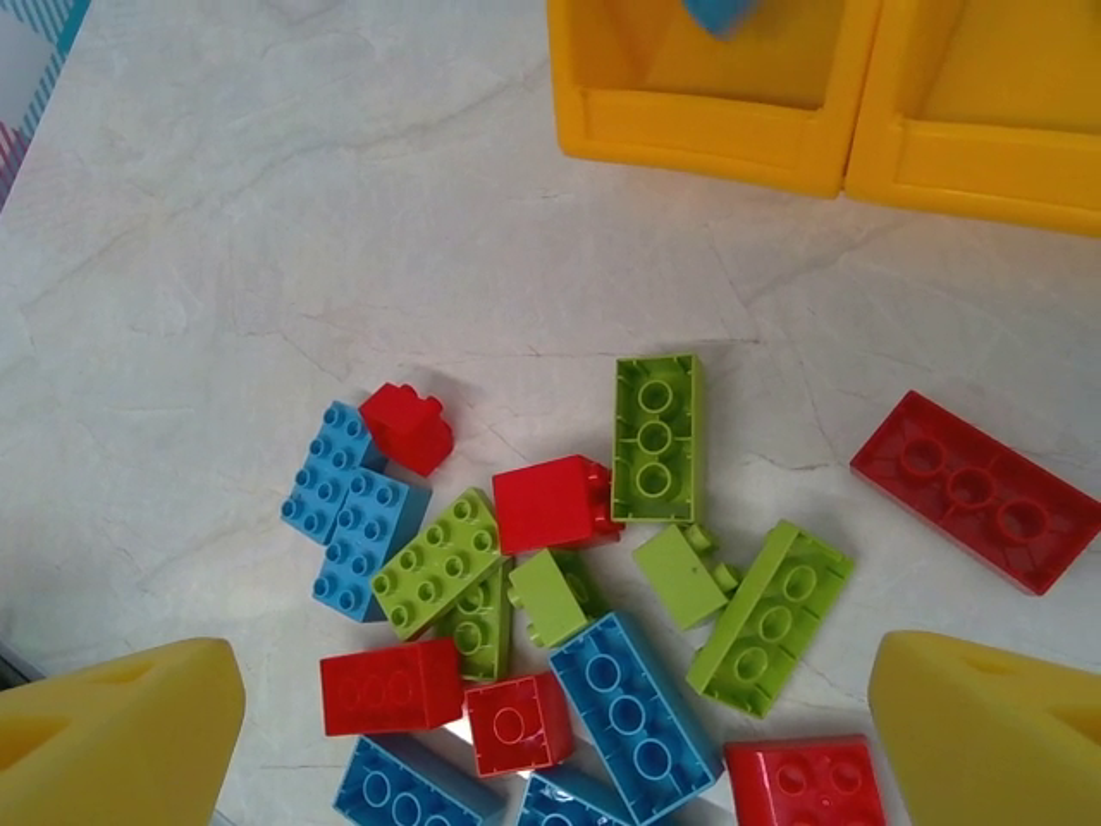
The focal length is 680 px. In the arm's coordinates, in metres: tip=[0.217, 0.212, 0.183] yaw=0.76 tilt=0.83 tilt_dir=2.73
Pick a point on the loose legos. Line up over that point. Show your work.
Loose legos: at (654, 439)
Going straight down, the gripper lands at: (726, 640)
Error right in the picture ≈ -0.024 m
Error up in the picture ≈ 0.074 m
Picture right, in the arm's axes = (cos(yaw), sin(yaw)) = (cos(0.76), sin(0.76)) = (0.725, 0.689)
Picture up, in the arm's axes = (-sin(yaw), cos(yaw)) = (-0.689, 0.725)
Move = error right · picture right + error up · picture up = -0.024 · (0.725, 0.689) + 0.074 · (-0.689, 0.725) = (-0.068, 0.037) m
New position = tip + move = (0.217, 0.212) + (-0.068, 0.037) = (0.149, 0.249) m
Distance to move = √((-0.068)² + 0.037²) = 0.077 m
Lined up before moving (within 0.02 m)? 0.077 ≥ 0.02, so no
